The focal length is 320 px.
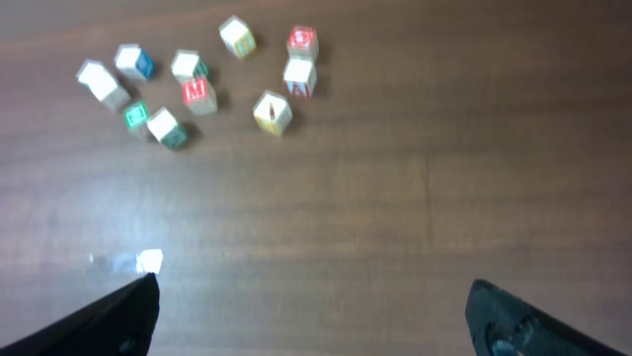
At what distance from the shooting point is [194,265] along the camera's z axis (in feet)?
1.106

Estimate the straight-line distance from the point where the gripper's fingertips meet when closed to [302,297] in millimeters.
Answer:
229

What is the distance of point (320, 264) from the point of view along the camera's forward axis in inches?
12.50

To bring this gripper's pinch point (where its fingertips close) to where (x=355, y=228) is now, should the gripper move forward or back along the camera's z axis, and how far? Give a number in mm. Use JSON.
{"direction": "forward", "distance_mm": 231}

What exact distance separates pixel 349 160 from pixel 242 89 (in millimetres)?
174

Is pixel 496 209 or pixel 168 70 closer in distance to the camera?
pixel 496 209

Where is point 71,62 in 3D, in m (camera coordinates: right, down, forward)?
(-0.372, -0.176, 0.488)

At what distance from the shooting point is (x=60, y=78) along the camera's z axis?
47.9cm

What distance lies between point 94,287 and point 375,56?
1.384ft

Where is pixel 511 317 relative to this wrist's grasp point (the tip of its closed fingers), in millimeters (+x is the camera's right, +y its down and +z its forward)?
(47, -2, -20)

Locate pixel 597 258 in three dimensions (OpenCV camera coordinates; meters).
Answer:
(0.254, 0.072, 0.282)

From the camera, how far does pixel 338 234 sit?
0.326 m

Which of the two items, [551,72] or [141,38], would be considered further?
[141,38]

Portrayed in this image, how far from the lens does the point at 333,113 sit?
0.381 metres

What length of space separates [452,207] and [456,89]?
5.59 inches

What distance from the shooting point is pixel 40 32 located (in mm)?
522

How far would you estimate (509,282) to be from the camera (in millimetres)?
286

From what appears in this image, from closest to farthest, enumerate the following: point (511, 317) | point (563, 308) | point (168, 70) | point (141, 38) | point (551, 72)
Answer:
point (511, 317) → point (563, 308) → point (551, 72) → point (168, 70) → point (141, 38)

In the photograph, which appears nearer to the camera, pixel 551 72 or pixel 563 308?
pixel 563 308

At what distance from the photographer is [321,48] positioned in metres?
0.421

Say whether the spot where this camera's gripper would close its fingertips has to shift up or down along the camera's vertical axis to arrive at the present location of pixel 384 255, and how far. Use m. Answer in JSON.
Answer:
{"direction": "down", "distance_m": 0.041}

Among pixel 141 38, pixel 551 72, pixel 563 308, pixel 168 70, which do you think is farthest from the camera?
pixel 141 38

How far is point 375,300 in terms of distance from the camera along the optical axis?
297 mm

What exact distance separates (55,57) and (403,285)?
60.3 centimetres

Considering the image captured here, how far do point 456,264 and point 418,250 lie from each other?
0.036 metres

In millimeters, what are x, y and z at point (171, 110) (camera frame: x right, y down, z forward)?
(-187, -88, 422)

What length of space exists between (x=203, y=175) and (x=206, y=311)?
0.150m
